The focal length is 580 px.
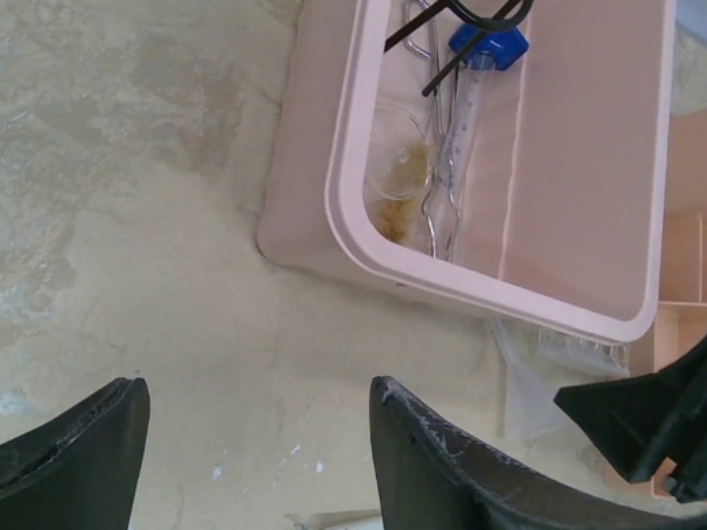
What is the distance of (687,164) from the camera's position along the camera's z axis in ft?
1.732

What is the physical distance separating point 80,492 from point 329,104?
21.8 cm

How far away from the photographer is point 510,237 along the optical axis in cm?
43.5

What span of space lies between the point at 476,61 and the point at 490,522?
0.447 meters

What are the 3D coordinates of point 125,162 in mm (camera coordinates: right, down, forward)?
(-135, -60, 331)

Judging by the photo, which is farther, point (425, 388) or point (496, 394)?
point (496, 394)

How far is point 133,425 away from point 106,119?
25.4 centimetres

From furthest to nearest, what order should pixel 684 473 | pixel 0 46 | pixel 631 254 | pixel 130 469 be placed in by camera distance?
pixel 631 254 → pixel 684 473 → pixel 0 46 → pixel 130 469

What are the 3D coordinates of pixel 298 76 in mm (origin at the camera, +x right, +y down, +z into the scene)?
(-36, -117, 364)

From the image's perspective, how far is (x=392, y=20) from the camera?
451mm

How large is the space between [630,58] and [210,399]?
0.340 m

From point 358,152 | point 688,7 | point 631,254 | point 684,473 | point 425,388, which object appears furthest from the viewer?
point 688,7

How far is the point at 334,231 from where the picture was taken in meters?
0.244

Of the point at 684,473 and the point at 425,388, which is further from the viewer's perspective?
the point at 425,388

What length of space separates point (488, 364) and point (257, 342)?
199mm

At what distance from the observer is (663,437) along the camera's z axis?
338 mm

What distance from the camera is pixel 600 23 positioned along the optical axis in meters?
0.420

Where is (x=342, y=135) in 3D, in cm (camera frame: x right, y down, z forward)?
(-0.5, -5.3, 24.5)

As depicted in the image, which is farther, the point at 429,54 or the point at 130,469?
the point at 429,54

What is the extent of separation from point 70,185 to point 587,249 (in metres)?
0.315

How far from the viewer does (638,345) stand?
529 millimetres

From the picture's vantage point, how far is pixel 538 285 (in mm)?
405

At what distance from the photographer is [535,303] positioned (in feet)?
0.956
